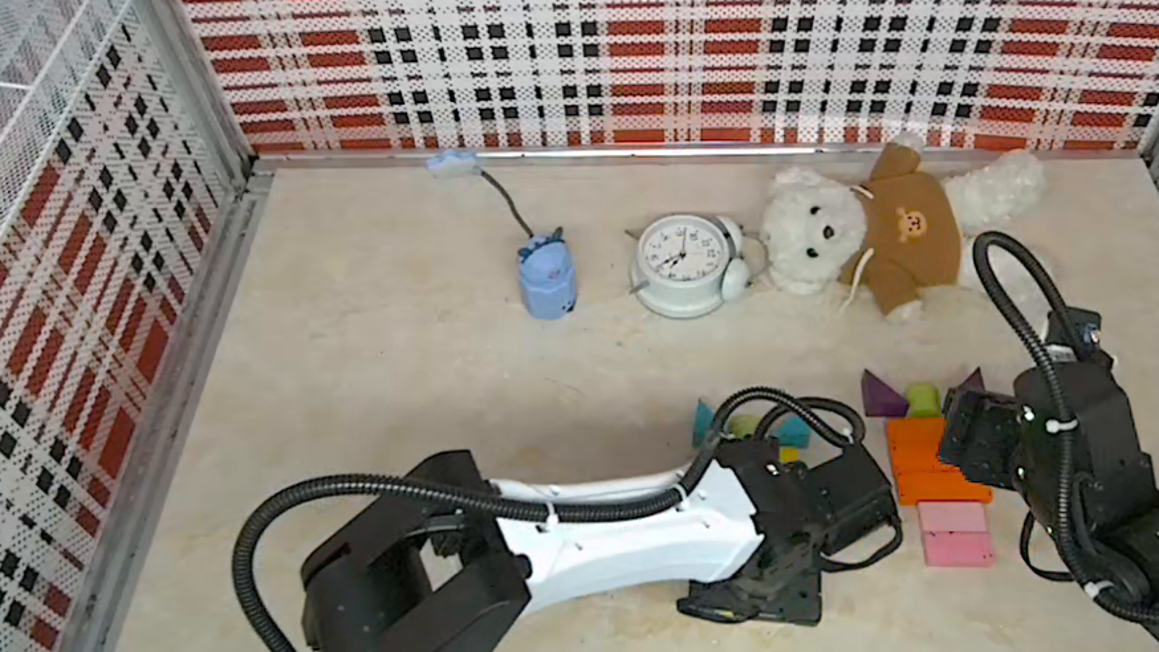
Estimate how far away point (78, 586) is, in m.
0.932
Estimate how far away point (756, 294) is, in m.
1.090
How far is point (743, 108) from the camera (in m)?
1.258
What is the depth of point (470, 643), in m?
0.453
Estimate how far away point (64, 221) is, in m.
0.924
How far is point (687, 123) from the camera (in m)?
1.272
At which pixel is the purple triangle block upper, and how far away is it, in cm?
(878, 402), 98.7 cm
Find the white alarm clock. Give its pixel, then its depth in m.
(687, 265), 1.070 m
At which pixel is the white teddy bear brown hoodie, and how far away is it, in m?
(901, 235), 1.055 m
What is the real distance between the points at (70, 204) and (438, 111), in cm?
43.9
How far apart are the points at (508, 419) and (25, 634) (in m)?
0.461
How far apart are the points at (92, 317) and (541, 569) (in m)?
0.705
